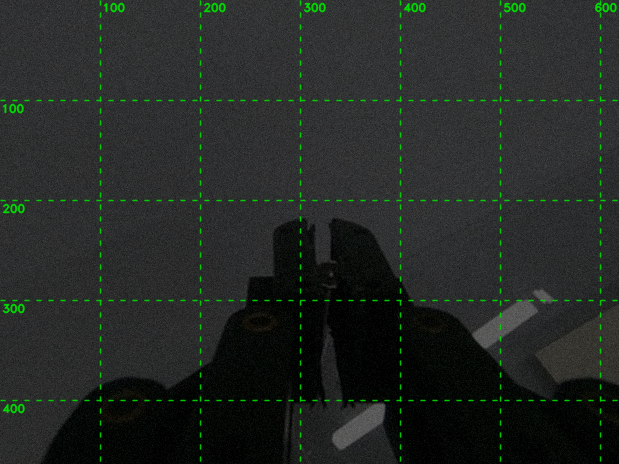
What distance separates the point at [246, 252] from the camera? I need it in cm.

21.6 cm

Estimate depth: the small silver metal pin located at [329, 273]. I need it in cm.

9.7 cm

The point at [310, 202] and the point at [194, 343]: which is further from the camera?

the point at [310, 202]

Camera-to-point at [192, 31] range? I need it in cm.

25.0 cm

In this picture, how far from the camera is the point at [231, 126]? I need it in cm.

23.5 cm

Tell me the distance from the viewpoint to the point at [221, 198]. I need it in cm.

22.2 cm

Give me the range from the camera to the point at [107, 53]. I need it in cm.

23.7 cm

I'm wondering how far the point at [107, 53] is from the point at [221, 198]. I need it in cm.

11.4 cm

